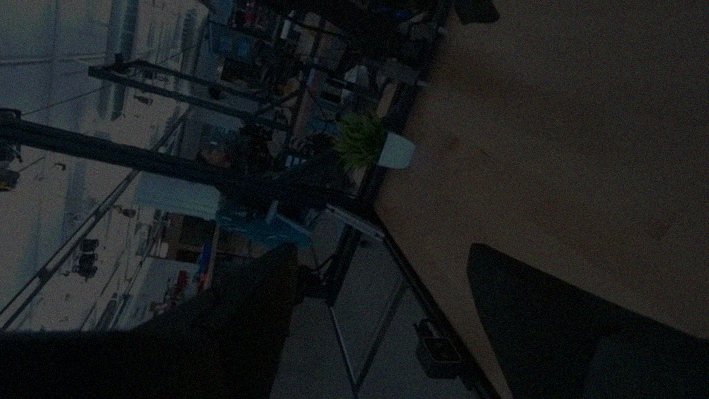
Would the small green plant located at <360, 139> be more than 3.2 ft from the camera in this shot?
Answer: no
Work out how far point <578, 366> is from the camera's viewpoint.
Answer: around 0.2 ft
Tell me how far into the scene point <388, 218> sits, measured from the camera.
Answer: around 2.5 ft
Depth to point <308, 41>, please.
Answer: around 7.1 ft
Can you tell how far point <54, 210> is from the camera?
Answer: around 12.2 ft
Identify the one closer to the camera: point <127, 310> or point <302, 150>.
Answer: point <302, 150>
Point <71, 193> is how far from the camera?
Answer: around 12.7 ft
